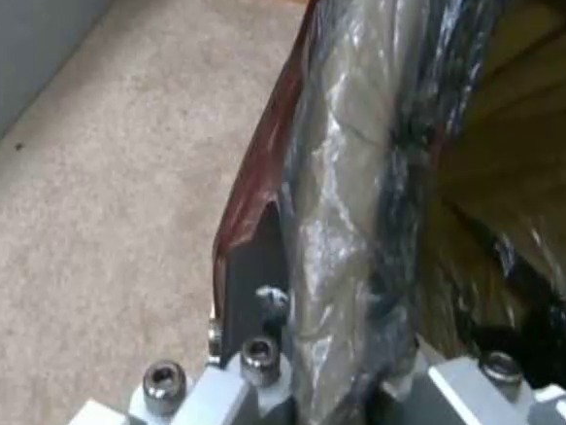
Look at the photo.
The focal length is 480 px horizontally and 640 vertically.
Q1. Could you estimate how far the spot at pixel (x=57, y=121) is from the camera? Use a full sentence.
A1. The spot at pixel (x=57, y=121) lies at roughly 65.1 cm from the camera.

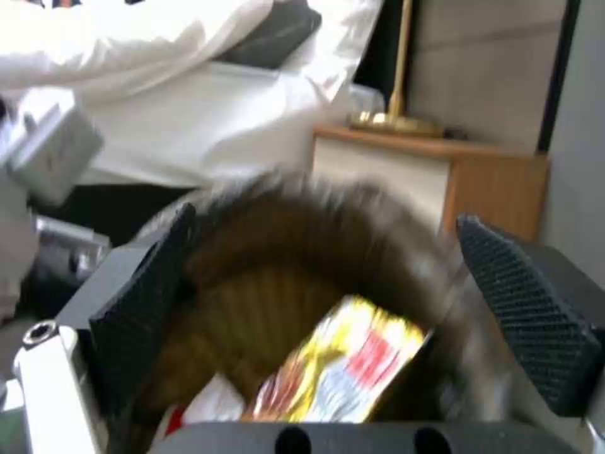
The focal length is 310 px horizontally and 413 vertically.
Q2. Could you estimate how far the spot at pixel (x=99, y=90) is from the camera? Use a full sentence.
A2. The spot at pixel (x=99, y=90) lies at roughly 52.7 cm from the camera.

